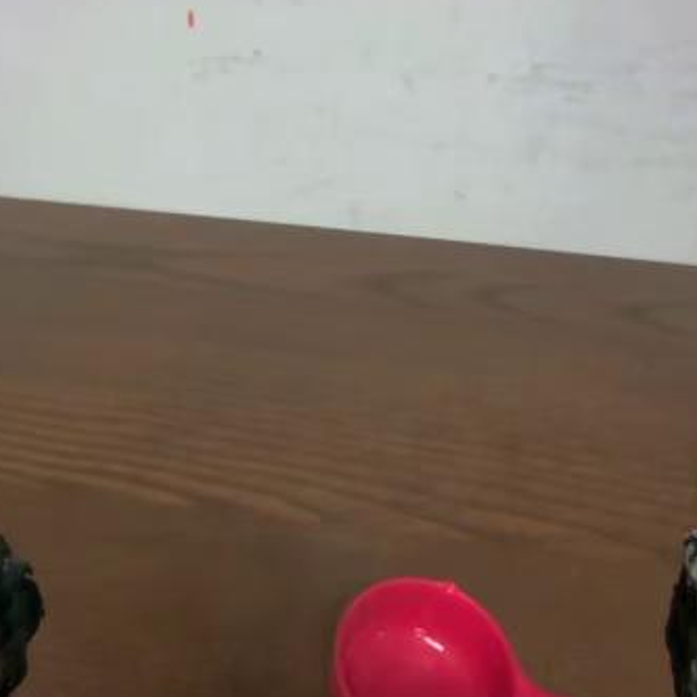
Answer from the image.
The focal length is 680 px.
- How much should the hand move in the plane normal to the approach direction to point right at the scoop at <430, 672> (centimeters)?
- The alignment correction needed for the scoop at <430, 672> in the tool frame is 2.6 cm right and 14.3 cm down.
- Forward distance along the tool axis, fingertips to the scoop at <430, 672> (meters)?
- 0.100 m.
